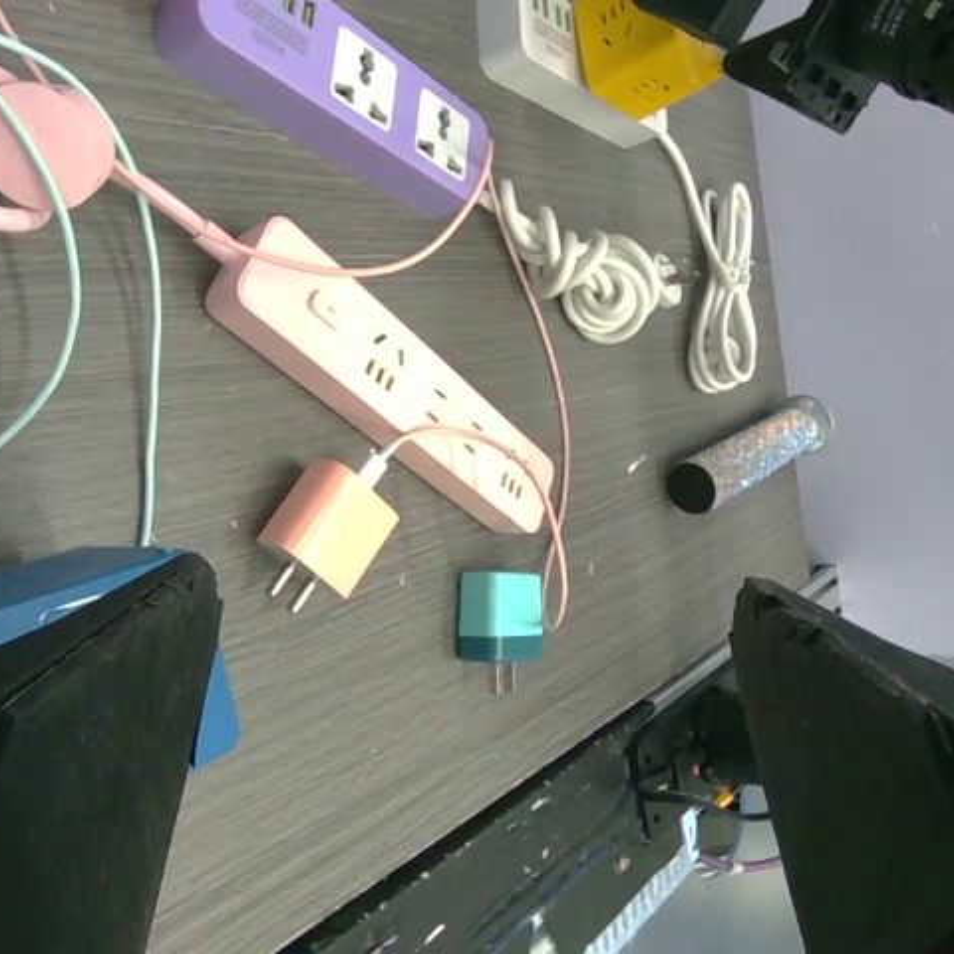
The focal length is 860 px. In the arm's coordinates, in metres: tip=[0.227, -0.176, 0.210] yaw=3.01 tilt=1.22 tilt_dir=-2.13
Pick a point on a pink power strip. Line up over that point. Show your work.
Pink power strip: pixel (322, 328)
Going straight down, the gripper lands at: (15, 595)
Error right in the image ≈ 0.097 m
Error up in the image ≈ 0.109 m
Image right, in the arm's axes = (cos(yaw), sin(yaw)) = (cos(3.01), sin(3.01)) = (-0.991, 0.131)
Image up, in the arm's axes = (-sin(yaw), cos(yaw)) = (-0.131, -0.991)
Move = error right × image right + error up × image up = 0.097 × (-0.991, 0.131) + 0.109 × (-0.131, -0.991) = (-0.110, -0.095) m
New position = tip + move = (0.227, -0.176) + (-0.110, -0.095) = (0.117, -0.271) m
Length of the move = √((-0.110)² + (-0.095)²) = 0.145 m
Already lined up (within 0.02 m)? 0.145 ≥ 0.02, so no
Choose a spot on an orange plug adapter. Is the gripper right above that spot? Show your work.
Orange plug adapter: pixel (334, 521)
Going straight down, the gripper lands at: (15, 595)
Error right in the image ≈ 0.106 m
Error up in the image ≈ 0.031 m
Image right, in the arm's axes = (cos(yaw), sin(yaw)) = (cos(3.01), sin(3.01)) = (-0.991, 0.131)
Image up, in the arm's axes = (-sin(yaw), cos(yaw)) = (-0.131, -0.991)
Move = error right × image right + error up × image up = 0.106 × (-0.991, 0.131) + 0.031 × (-0.131, -0.991) = (-0.109, -0.017) m
New position = tip + move = (0.227, -0.176) + (-0.109, -0.017) = (0.118, -0.193) m
Length of the move = √((-0.109)² + (-0.017)²) = 0.110 m
Lined up (within 0.02 m)? 0.110 ≥ 0.02, so no
